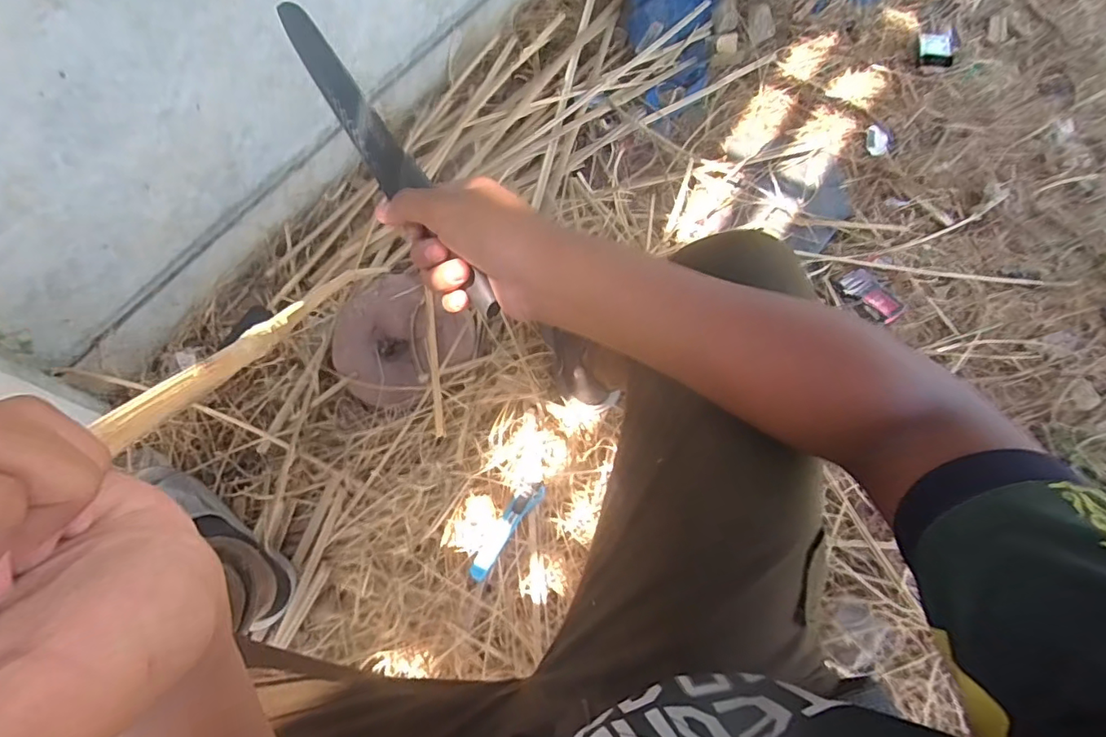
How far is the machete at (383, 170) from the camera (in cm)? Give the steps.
Endpoints: (277, 11), (496, 311)
Real size ≈ 26.3 cm
Apparent size = √((496 − 277)² + (311 − 11)²) = 371 px
Focal length ≈ 540 px
Depth = focal length × real size / apparent size = 540 × 26.3 / 371 = 38.3 cm
